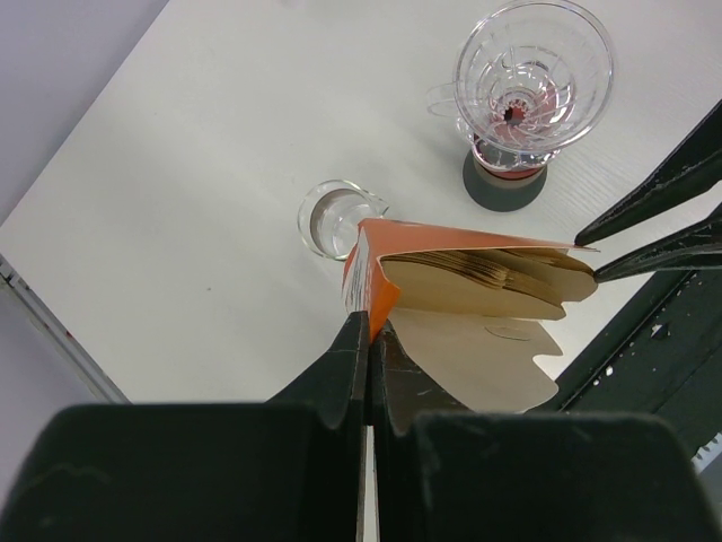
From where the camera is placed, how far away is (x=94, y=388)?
63.0 centimetres

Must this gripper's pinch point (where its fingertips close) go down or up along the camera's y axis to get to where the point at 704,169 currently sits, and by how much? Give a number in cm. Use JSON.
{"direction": "up", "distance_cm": 5.9}

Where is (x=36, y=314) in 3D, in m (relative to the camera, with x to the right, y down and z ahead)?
(-0.502, 0.065, 0.663)

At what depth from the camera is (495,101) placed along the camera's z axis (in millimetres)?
351

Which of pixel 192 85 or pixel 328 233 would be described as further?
pixel 192 85

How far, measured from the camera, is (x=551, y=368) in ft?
1.566

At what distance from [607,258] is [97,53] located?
2.286 feet

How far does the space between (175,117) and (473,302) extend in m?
0.544

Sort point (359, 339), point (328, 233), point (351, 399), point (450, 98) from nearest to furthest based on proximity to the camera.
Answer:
point (351, 399) < point (359, 339) < point (328, 233) < point (450, 98)

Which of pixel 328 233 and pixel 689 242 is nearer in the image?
pixel 689 242

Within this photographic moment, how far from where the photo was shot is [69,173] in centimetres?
62.9

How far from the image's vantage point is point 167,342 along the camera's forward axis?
0.580 m

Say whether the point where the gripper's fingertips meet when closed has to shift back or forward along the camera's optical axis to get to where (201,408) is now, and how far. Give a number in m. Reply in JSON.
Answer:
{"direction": "back", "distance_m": 0.115}

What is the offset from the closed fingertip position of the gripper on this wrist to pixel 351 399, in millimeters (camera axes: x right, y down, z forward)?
(-4, 4, -69)

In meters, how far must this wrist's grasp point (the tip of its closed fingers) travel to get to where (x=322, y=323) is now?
0.393

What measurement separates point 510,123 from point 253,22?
1.333 ft

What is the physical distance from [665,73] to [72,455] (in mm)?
599

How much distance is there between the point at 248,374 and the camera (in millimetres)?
553

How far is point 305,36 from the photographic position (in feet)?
1.845

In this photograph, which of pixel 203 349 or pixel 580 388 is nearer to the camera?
pixel 580 388

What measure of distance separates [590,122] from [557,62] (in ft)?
0.193

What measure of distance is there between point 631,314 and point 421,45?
389 mm

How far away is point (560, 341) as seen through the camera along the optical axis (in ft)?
1.560

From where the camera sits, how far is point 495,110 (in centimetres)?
34.9

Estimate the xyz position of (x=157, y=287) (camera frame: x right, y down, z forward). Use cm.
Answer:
(-28.1, 2.1, 58.8)

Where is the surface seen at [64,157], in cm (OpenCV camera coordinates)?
(-43.8, -16.6, 63.2)

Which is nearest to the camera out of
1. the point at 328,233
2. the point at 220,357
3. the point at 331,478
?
the point at 331,478
